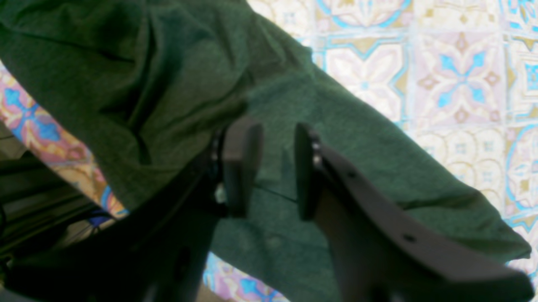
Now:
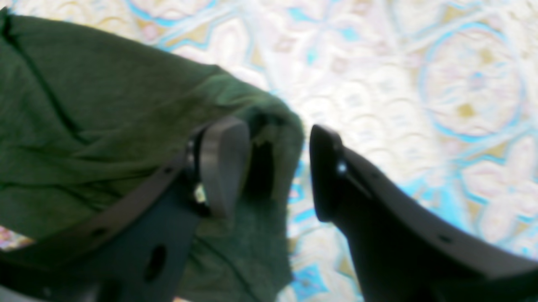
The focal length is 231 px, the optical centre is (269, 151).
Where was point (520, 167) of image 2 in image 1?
out of view
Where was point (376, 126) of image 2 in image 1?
[469, 175]
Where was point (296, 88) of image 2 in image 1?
[423, 121]
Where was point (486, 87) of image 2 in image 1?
out of view
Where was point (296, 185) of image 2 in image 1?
hidden
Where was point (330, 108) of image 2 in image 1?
[441, 147]
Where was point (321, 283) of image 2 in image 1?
hidden
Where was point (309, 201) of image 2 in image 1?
hidden
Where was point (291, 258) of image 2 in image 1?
hidden
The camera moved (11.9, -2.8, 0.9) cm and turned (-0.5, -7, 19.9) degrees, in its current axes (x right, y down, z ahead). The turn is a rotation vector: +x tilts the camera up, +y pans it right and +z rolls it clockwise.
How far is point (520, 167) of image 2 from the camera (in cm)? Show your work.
In image 1: out of view, so can't triangulate
Estimated depth ≈ 17.5 cm
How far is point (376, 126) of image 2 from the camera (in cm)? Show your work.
In image 1: (469, 175)
Lens distortion: small
With the camera's turn undone = (469, 175) rotated by (0.5, 7, -19.9) degrees = (519, 92)
Disparity in x = 519 − 376 = 143 px
Pixels from centre = 519 − 269 = 250 px
Depth = (focal length × move right − pixels from centre × move ahead) / disparity = (231 × 11.9 − 250 × 0.9) / 143 = (2748.9 − 225) / 143 = 2523.9 / 143 = 17.6 cm
